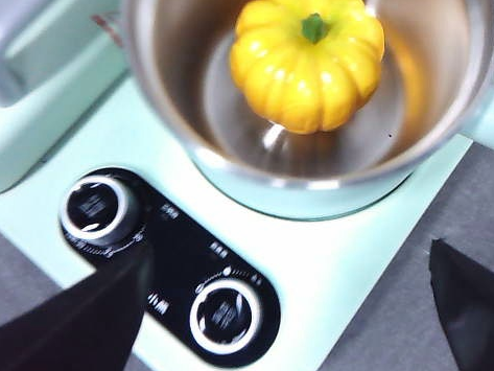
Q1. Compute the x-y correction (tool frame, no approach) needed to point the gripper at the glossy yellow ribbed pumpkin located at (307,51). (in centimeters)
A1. Before approaching the glossy yellow ribbed pumpkin located at (307,51), the arm must first move 0.8 cm to the right and 3.2 cm up.

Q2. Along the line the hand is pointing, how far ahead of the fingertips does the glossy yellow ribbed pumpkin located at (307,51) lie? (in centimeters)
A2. The gripper's remaining advance to be level with the glossy yellow ribbed pumpkin located at (307,51) is 12.2 cm.

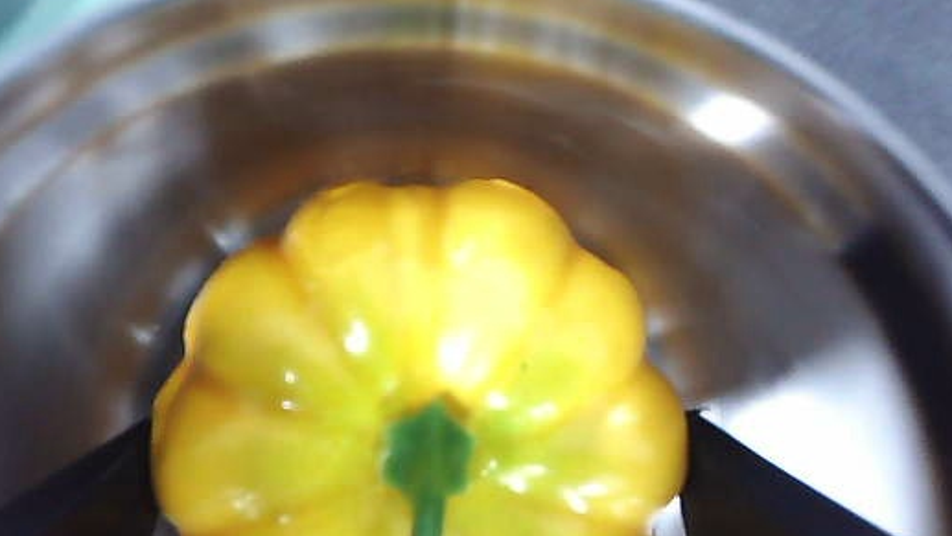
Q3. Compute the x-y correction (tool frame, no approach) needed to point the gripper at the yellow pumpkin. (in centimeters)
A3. Before approaching the yellow pumpkin, the arm must first move 0.0 cm to the left and 1.8 cm up.

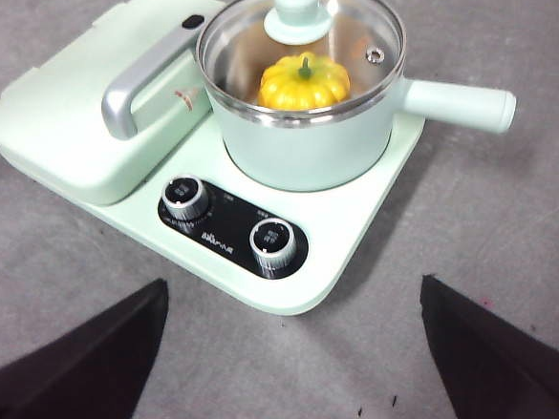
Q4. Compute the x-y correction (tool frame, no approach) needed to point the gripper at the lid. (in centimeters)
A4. Before approaching the lid, the arm must first move 0.5 cm to the right and 6.5 cm up.

